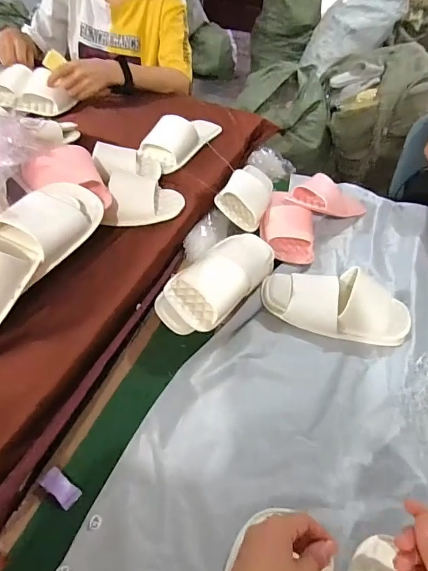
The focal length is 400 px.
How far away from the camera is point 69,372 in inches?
17.22

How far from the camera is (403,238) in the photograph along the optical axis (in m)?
0.825

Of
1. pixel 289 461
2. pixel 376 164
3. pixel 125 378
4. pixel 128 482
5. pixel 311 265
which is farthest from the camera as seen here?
pixel 376 164

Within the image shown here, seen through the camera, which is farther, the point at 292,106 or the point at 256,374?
the point at 292,106

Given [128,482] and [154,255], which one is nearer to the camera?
[128,482]

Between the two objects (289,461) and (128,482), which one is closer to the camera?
(128,482)

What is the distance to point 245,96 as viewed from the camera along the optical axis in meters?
2.062

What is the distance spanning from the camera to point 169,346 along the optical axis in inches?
23.22

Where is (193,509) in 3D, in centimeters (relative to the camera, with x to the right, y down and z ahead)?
(-2.3, 24.6, 43.5)

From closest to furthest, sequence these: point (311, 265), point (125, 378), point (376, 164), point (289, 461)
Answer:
point (289, 461)
point (125, 378)
point (311, 265)
point (376, 164)

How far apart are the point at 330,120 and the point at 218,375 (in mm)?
1912

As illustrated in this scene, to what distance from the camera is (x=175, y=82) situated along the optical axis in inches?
37.60

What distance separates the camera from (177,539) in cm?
41.2

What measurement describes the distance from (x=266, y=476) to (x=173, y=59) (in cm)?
102.3

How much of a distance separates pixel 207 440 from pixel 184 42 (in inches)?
39.93

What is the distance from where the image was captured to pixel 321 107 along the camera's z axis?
2.003 meters

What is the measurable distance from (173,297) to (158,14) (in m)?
0.894

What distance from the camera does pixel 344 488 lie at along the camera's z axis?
1.530 ft

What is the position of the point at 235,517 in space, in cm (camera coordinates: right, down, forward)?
(2.3, 25.3, 43.2)

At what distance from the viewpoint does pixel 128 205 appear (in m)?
0.593

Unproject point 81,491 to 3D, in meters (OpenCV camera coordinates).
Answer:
(-0.145, 0.226, 0.434)

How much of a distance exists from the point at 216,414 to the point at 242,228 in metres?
0.354

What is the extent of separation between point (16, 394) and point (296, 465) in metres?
0.332
